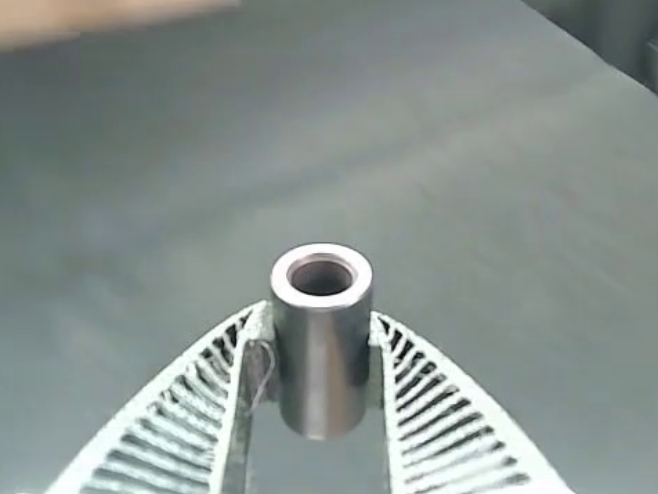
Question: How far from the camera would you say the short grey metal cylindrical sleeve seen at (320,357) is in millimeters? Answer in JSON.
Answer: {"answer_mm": 118}

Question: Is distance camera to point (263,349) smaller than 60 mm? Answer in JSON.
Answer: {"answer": false}

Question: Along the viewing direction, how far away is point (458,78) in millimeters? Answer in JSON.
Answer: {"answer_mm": 442}

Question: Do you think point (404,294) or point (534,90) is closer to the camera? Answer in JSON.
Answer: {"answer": "point (404,294)"}

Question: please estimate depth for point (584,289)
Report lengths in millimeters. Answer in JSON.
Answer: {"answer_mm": 335}

